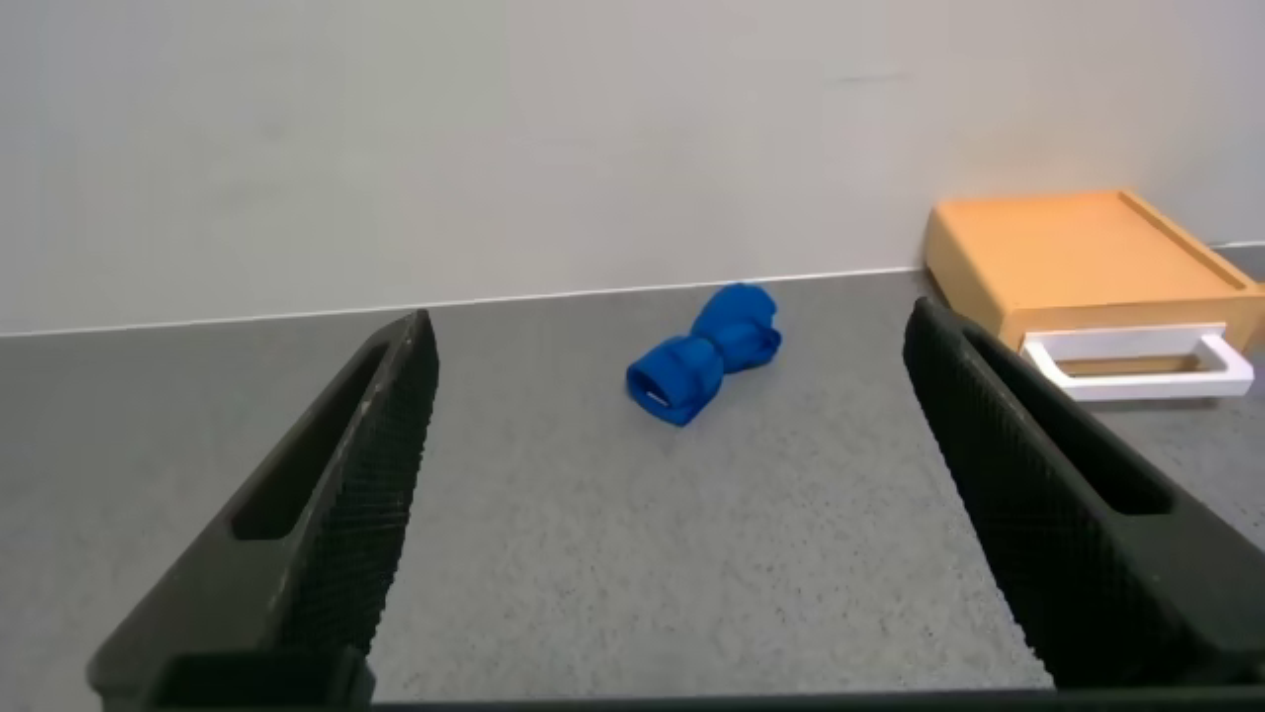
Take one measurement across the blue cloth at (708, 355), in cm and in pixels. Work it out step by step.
Actual span ~ 16.7 cm
Edge pixels: (646, 408), (772, 302)
Span in the image = sqrt((772 - 646)**2 + (408 - 302)**2) = 165 px
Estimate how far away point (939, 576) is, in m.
0.426
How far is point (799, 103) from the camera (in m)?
0.642
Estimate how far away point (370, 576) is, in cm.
8.5
